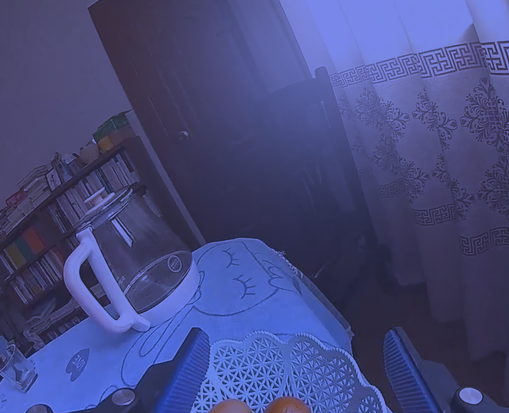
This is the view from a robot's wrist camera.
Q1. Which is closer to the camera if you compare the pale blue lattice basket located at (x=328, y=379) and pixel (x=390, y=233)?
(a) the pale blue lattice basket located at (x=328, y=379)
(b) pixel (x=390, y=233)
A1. a

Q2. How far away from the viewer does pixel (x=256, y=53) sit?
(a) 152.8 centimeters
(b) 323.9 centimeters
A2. a

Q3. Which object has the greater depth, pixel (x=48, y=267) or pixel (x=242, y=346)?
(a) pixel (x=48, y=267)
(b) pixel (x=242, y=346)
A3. a

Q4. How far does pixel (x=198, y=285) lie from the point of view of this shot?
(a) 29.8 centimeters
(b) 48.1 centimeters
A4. b

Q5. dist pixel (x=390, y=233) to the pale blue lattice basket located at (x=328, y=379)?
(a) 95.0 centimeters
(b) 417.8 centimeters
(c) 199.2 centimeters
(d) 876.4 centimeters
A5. a

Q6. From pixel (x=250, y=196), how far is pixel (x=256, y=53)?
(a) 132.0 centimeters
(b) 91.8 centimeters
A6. b

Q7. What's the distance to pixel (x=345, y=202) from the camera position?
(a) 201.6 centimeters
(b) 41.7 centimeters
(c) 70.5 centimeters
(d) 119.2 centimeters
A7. d

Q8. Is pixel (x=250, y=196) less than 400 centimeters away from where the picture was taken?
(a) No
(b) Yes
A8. b

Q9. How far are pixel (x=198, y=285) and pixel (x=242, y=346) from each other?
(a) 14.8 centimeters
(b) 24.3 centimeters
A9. b

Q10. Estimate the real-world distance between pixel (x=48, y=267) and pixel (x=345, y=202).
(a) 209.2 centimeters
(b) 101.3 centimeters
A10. a

